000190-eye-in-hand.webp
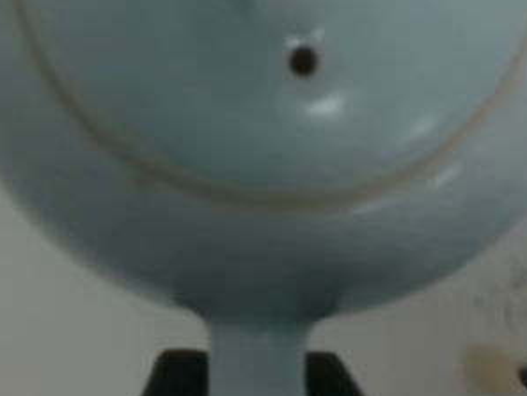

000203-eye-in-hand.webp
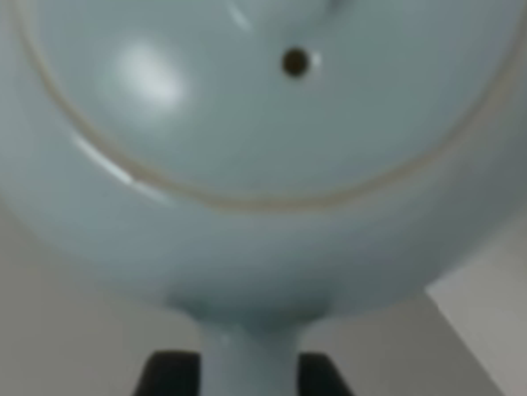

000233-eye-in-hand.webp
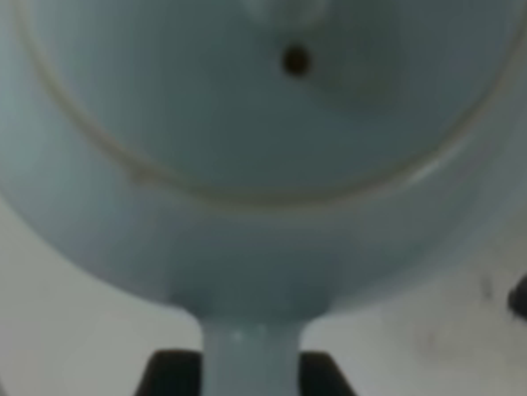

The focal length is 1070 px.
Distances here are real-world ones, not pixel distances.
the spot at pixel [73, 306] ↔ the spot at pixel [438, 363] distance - 11.9 centimeters
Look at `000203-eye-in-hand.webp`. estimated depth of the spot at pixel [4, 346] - 30.8 centimeters
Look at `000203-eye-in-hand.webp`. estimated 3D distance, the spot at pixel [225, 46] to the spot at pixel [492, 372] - 22.4 centimeters
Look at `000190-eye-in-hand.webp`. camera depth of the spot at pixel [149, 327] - 29.8 centimeters
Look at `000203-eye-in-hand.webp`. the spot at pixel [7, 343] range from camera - 30.9 centimeters
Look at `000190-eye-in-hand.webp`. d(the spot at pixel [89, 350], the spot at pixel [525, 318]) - 11.9 centimeters
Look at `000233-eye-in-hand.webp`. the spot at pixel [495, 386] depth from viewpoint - 24.1 centimeters
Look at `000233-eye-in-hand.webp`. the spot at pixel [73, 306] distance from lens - 31.8 centimeters
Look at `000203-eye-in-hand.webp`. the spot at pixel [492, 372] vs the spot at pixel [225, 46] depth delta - 20.6 centimeters
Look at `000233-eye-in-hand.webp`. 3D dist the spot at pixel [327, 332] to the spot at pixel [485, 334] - 4.2 centimeters
